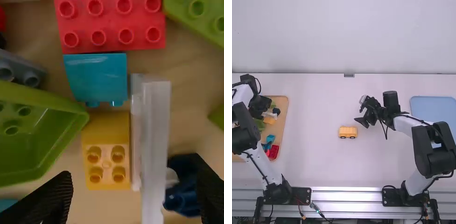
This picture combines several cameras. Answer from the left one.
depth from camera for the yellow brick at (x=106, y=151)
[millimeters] Roughly 120 mm.
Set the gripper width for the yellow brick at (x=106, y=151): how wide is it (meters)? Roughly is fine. 0.03 m wide.
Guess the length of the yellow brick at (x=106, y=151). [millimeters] I'd say 55 mm.
